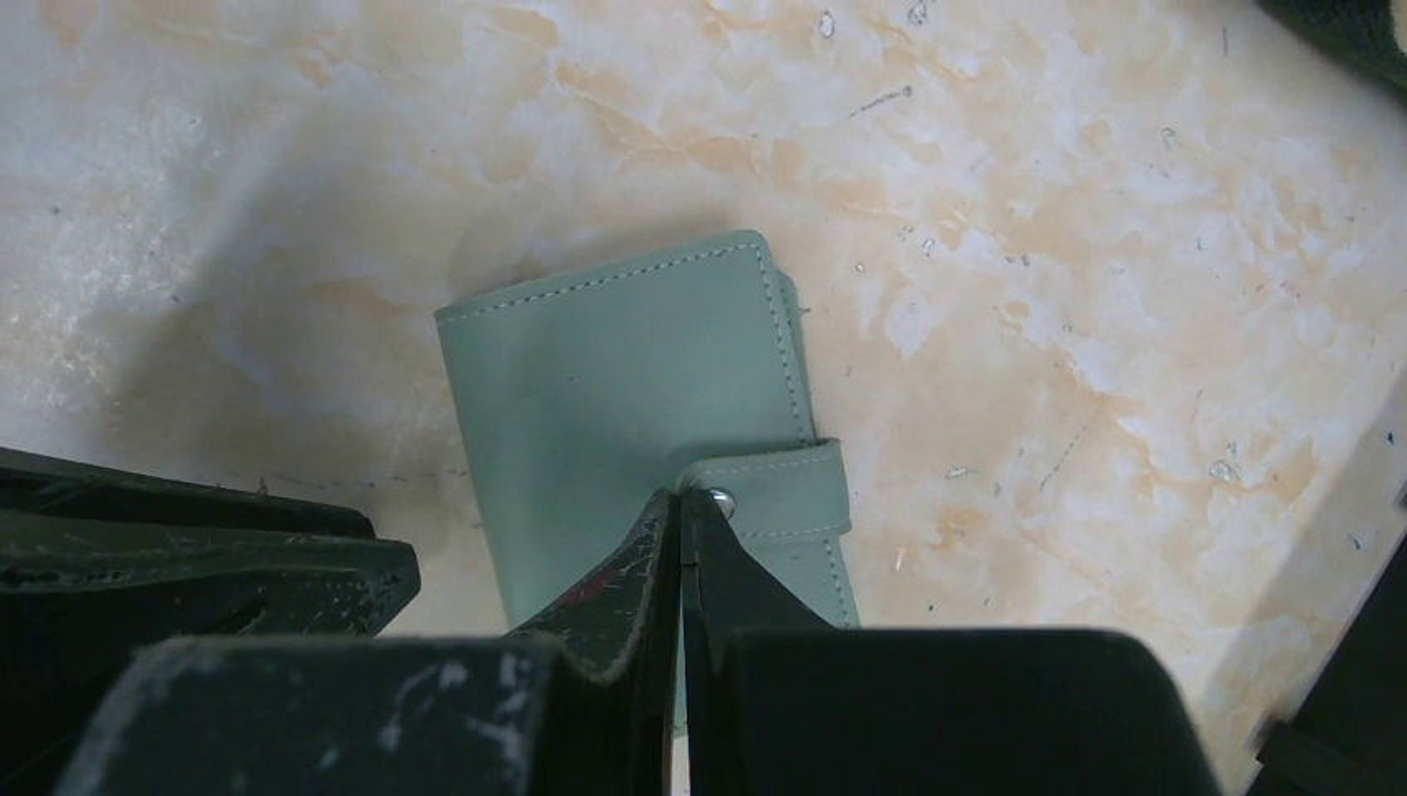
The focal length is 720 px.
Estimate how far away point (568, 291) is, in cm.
14.8
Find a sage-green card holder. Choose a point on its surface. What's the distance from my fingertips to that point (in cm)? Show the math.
Where the fingertips would meet: pixel (684, 501), depth ≈ 14.9 cm
Sage-green card holder: pixel (628, 364), depth ≈ 15.1 cm
Forward = object depth − fingertip depth = 15.1 − 14.9 = 0.2 cm
Right of the fingertips ≈ -1.2 cm
Down from the fingertips ≈ -2.9 cm
Straight-line distance = √(forward² + right² + down²) = √(0.2² + (-1.2)² + (-2.9)²) = 3.1 cm
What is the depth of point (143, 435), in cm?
14.6
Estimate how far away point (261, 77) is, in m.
0.145
